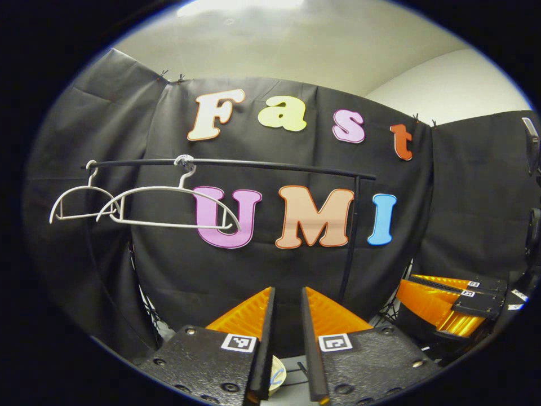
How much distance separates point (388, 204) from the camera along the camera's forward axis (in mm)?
724

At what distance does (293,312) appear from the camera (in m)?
0.745

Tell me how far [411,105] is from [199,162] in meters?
1.687

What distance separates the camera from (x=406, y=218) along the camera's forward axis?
0.712 meters

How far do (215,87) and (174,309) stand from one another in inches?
54.51

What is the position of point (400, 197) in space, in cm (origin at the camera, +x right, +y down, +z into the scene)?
(64.5, -3.4, 73.1)

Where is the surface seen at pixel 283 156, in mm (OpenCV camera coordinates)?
(50, -222, 732)

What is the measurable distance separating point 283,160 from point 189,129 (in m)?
0.507

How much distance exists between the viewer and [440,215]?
61.0 cm

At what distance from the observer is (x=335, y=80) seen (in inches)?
58.76

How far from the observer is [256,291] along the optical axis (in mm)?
746

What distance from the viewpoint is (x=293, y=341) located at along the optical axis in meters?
0.766

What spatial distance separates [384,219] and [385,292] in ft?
1.571

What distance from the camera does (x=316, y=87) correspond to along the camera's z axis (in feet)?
2.436

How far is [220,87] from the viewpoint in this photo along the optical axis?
75.6cm

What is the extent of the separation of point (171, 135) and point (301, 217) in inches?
30.90

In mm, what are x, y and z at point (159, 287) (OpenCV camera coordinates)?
(-608, 498, 721)

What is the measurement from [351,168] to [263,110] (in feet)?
1.680
